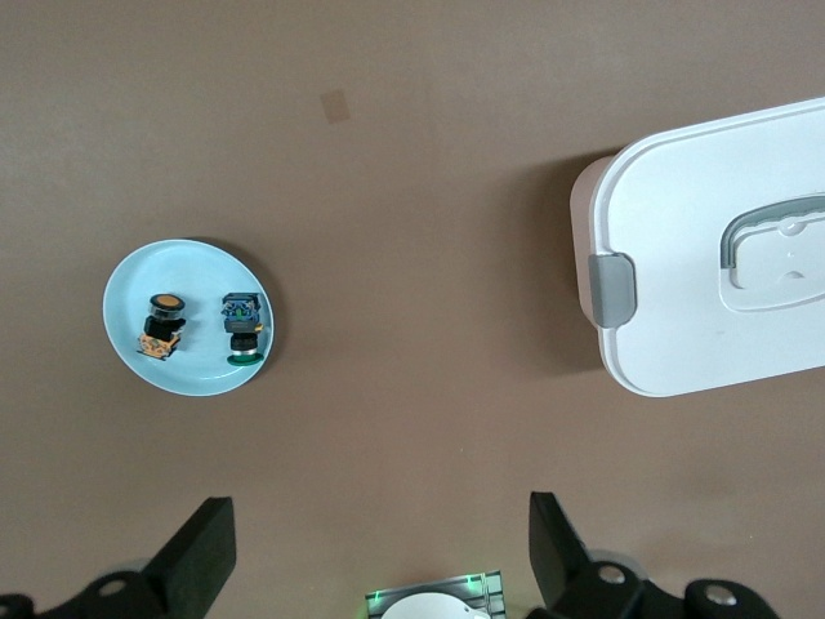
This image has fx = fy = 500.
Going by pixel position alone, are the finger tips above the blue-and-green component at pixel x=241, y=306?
No.
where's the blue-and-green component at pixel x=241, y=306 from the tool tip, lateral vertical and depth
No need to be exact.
Left 184 millimeters, then up 38 millimeters, then forward 392 millimeters.
